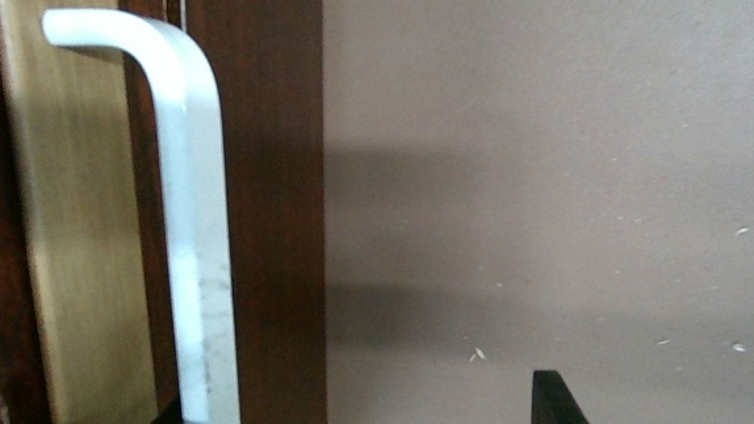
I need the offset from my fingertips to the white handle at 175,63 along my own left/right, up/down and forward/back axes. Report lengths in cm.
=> Go 3.8 cm to the left, 9.6 cm up and 5.3 cm back.
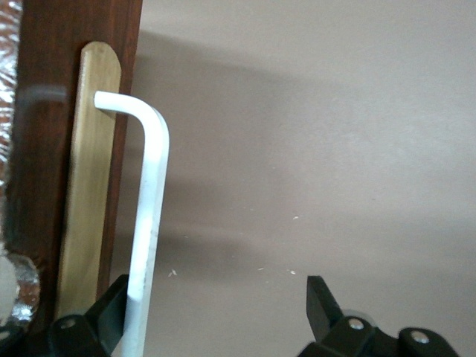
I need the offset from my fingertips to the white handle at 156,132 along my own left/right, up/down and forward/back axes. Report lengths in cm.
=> Go 2.5 cm to the left, 8.7 cm up and 3.4 cm back.
